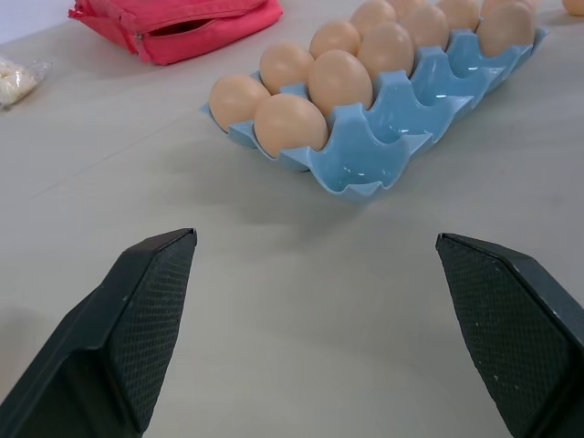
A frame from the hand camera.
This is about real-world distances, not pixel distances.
The direct distance between point x=410, y=153 and point x=155, y=21 works out to 33 centimeters.
Looking through the camera, point x=155, y=21 is about 38 centimeters away.
In this photo, of point x=510, y=362 and point x=410, y=153, the more distant one is point x=410, y=153.
By my estimate, point x=19, y=108 is 41 centimeters from the camera.
